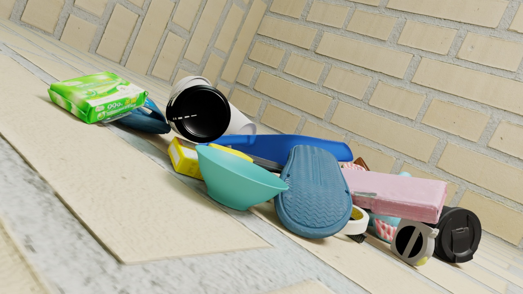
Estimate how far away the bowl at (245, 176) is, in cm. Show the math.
Edges: (195, 147), (288, 187)
Actual size across the line of sight ≈ 12.2 cm
Size in the image = sqrt((288 - 195)^2 + (187 - 147)^2) = 101 px
Focal length ≈ 370 px
Depth = focal length * actual size / size in the image = 370 * 12.2 / 101 = 44.7 cm
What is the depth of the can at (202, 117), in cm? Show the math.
Edges: (165, 114), (230, 114)
Actual size across the line of sight ≈ 9.9 cm
Size in the image = 230 - 165 = 65 px
Depth = focal length * actual size / size in the image = 370 * 9.9 / 65 = 56.4 cm
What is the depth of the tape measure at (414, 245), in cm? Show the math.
Edges: (422, 222), (406, 262)
Actual size across the line of sight ≈ 6.5 cm
Size in the image = sqrt((422 - 406)^2 + (262 - 222)^2) = 43 px
Depth = focal length * actual size / size in the image = 370 * 6.5 / 43 = 55.9 cm
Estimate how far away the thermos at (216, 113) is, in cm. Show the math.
Edges: (185, 77), (246, 134)
Actual size across the line of sight ≈ 20.8 cm
Size in the image = sqrt((246 - 185)^2 + (134 - 77)^2) = 83 px
Depth = focal length * actual size / size in the image = 370 * 20.8 / 83 = 92.7 cm
